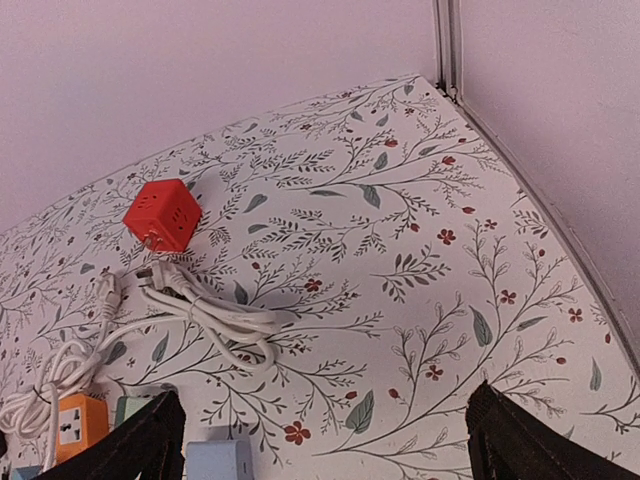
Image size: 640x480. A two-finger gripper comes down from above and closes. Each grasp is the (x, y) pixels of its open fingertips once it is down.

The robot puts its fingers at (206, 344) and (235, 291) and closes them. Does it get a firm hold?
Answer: Yes

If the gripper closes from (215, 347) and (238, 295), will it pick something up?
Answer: Yes

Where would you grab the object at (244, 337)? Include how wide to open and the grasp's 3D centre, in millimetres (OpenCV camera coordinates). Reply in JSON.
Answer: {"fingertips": [[181, 341], [229, 287]], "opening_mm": 66, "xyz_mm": [-105, 69, 290]}

